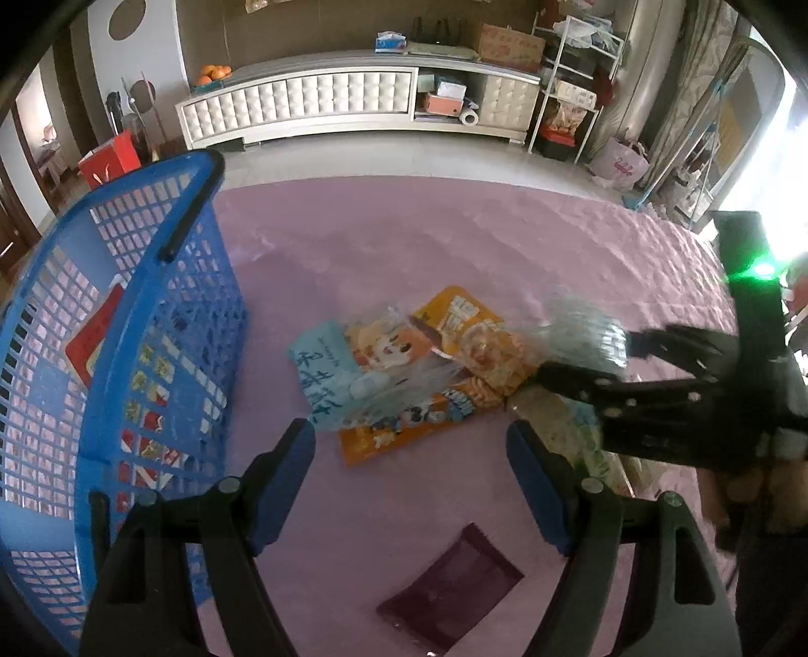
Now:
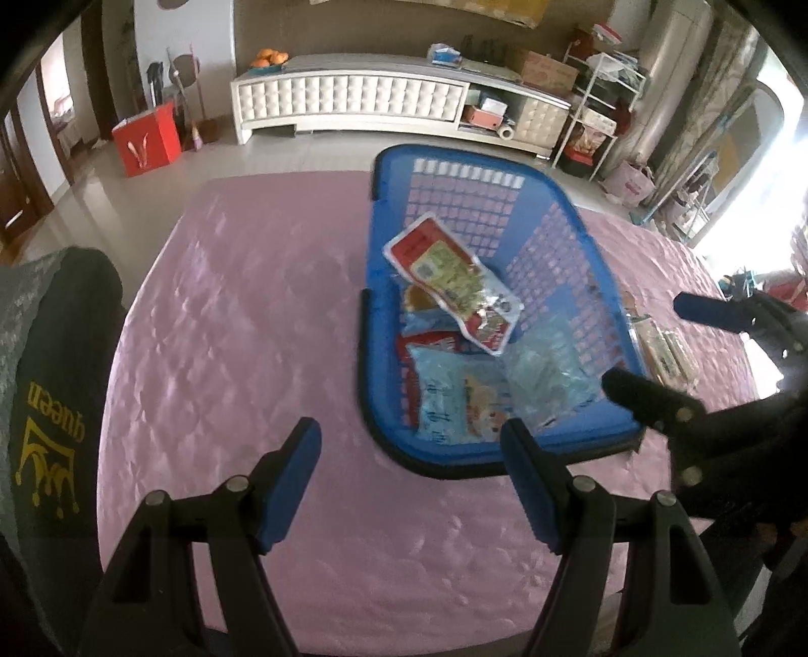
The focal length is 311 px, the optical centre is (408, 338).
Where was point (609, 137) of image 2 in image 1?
[590, 112]
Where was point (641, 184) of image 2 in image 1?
[633, 163]
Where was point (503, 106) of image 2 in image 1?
[462, 89]
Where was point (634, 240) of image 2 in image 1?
[578, 221]
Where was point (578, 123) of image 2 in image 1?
[552, 98]
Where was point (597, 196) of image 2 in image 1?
[582, 180]
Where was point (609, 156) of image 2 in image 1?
[593, 134]
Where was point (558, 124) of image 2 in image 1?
[529, 102]
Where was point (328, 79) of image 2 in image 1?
[267, 86]
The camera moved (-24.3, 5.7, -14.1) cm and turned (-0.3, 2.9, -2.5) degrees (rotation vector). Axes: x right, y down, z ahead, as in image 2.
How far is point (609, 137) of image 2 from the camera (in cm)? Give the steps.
Match in image 1: (590, 112)
Lens distortion: too large to triangulate
Estimated depth ≈ 119.2 cm
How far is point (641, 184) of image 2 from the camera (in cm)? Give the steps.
Match in image 1: (633, 163)
Lens distortion: too large to triangulate
Estimated depth ≈ 125.7 cm
